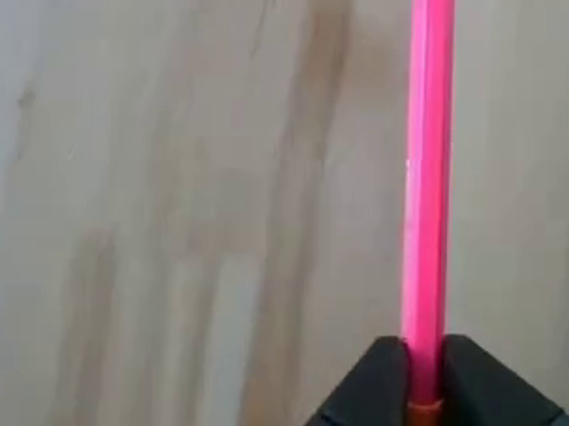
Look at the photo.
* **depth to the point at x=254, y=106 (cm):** 14
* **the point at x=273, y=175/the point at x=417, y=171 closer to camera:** point at x=417, y=171
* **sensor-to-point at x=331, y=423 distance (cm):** 7
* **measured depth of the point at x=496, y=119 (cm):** 14
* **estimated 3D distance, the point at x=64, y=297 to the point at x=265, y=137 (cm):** 5
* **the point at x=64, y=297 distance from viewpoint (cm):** 13
